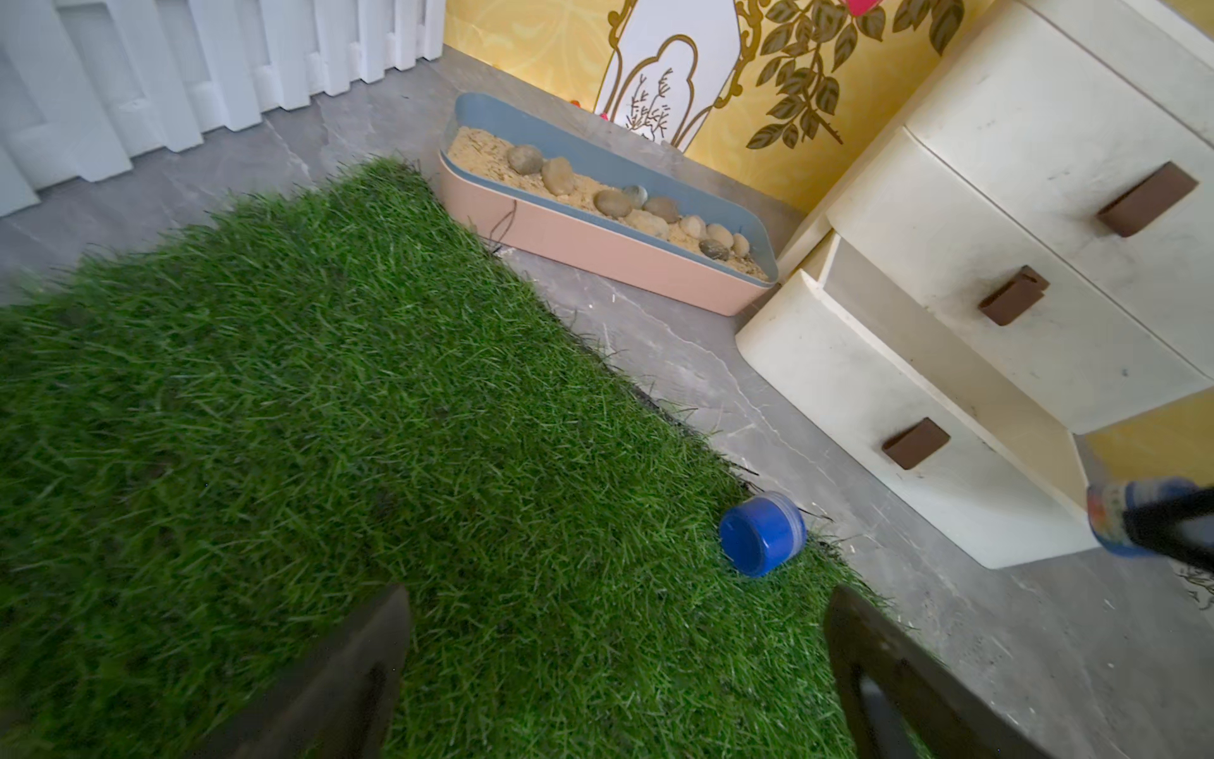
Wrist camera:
Tell me the width of the blue paint can at <760, 525> in the real world. (Unit: inches) Digits only. -> 1.7
Could you estimate how far the blue paint can at <760, 525> is from the camera in inches? Digits only. -> 8.5
